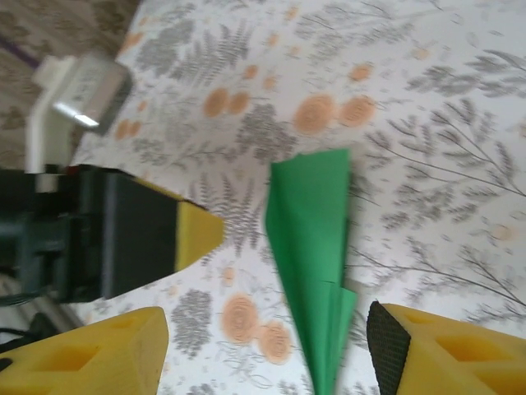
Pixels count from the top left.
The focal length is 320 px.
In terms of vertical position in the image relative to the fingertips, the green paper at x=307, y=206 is further up.
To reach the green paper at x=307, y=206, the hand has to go right.
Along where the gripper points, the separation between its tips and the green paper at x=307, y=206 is 153 mm.
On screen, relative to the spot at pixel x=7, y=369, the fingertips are higher.
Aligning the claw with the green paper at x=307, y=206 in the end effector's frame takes 33 mm to the right and 40 mm down.
